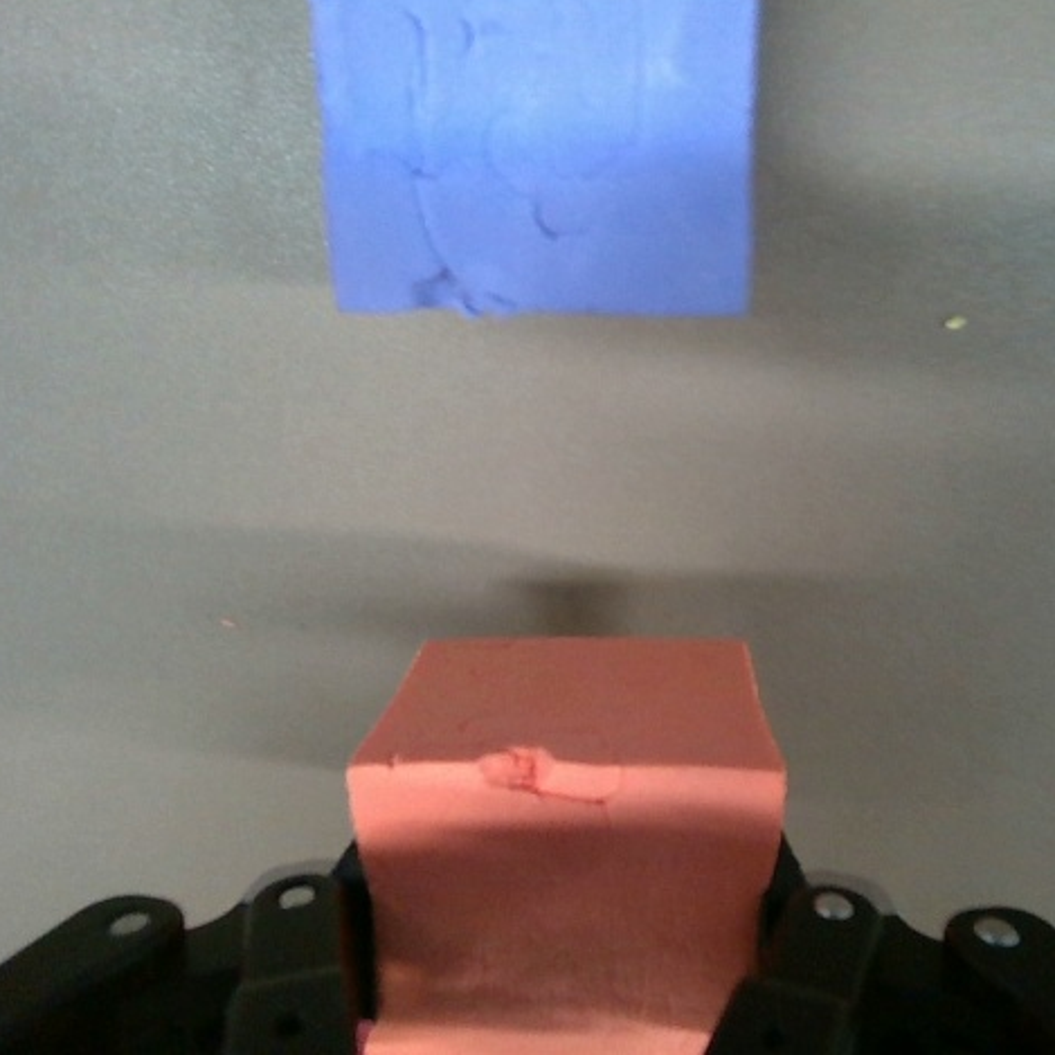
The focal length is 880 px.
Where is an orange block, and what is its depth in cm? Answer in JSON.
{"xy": [565, 801], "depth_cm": 12.0}
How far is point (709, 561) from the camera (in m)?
0.208
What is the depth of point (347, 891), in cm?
12.1
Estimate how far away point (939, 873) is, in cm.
24.0
